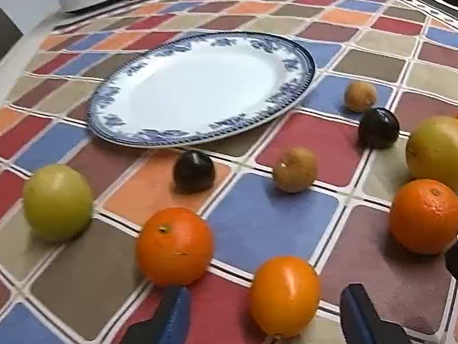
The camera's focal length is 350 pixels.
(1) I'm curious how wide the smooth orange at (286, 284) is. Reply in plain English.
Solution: Width-wise, the smooth orange at (286, 284) comes in at 1.2 inches.
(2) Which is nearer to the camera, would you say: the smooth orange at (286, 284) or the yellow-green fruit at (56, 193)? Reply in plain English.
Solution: Of the yellow-green fruit at (56, 193) and the smooth orange at (286, 284), the one nearer the lens is the smooth orange.
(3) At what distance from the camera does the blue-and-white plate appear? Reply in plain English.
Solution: The camera is separated from the blue-and-white plate by 12.5 inches.
